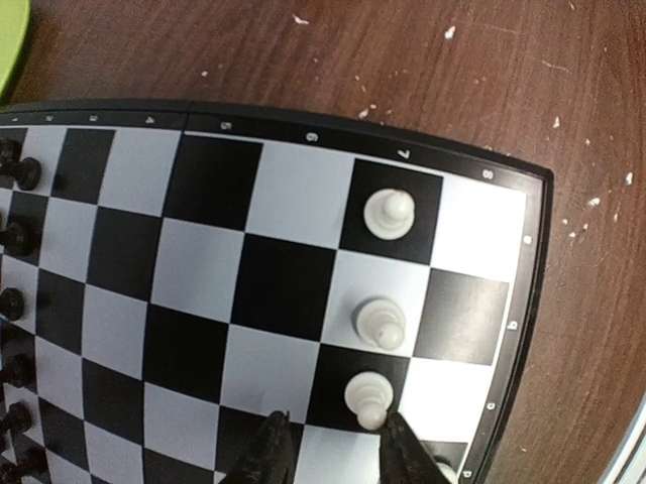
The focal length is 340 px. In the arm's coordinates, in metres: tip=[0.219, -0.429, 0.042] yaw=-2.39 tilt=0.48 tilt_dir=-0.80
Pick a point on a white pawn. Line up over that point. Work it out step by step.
White pawn: pixel (370, 396)
Spot straight below the gripper: (336, 407)
Offset right in the picture: about 0.011 m
Offset up in the picture: about 0.005 m
Picture right, in the arm's axes = (cos(yaw), sin(yaw)) = (cos(-2.39), sin(-2.39)) = (-0.731, -0.683)
Picture up, in the arm's axes = (-sin(yaw), cos(yaw)) = (0.683, -0.731)
Move = offset right * picture right + offset up * picture up = 0.011 * (-0.731, -0.683) + 0.005 * (0.683, -0.731) = (-0.005, -0.011) m
New position = tip + move = (0.219, -0.429) + (-0.005, -0.011) = (0.214, -0.440) m
Distance to move = sqrt((-0.005)^2 + (-0.011)^2) = 0.012 m
Already lined up (within 0.02 m)? 0.012 < 0.02, so yes
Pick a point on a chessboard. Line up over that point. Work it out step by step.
Chessboard: pixel (304, 118)
Spot straight below the gripper: (336, 407)
Offset right in the picture: about -0.011 m
Offset up in the picture: about 0.099 m
Picture right, in the arm's axes = (cos(yaw), sin(yaw)) = (cos(-2.39), sin(-2.39)) = (-0.731, -0.683)
Picture up, in the arm's axes = (-sin(yaw), cos(yaw)) = (0.683, -0.731)
Move = offset right * picture right + offset up * picture up = -0.011 * (-0.731, -0.683) + 0.099 * (0.683, -0.731) = (0.076, -0.065) m
New position = tip + move = (0.219, -0.429) + (0.076, -0.065) = (0.295, -0.494) m
Distance to move = sqrt(0.076^2 + (-0.065)^2) = 0.100 m
Already lined up (within 0.02 m)? 0.100 >= 0.02, so no
